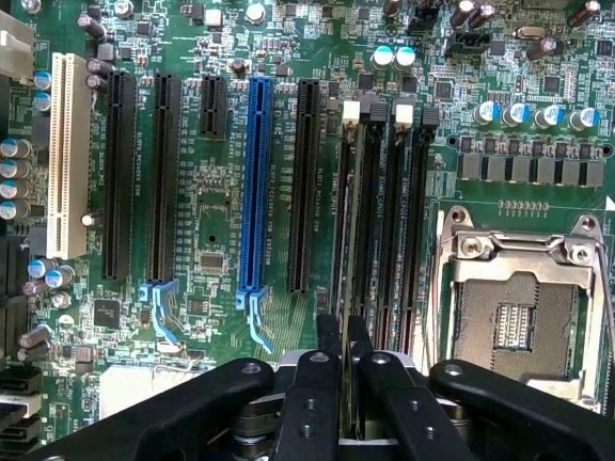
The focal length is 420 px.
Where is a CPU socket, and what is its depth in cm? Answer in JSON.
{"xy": [517, 312], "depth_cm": 18.2}
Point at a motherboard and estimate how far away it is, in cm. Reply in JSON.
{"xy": [214, 216], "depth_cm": 18.8}
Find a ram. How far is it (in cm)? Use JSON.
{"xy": [348, 259], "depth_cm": 18.3}
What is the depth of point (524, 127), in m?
0.18
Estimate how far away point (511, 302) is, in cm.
18.2
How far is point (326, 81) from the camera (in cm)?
18.3
